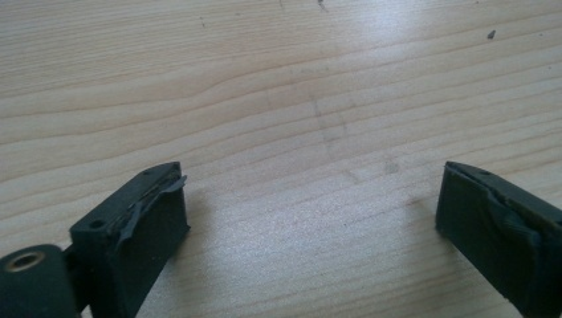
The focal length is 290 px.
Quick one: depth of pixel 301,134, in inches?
4.6 in
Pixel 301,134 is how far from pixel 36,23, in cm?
14.9 cm
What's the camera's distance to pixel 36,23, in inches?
5.8 in
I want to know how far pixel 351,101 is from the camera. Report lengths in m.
0.125 m
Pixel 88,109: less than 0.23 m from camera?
yes
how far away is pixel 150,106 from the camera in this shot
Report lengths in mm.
124 mm
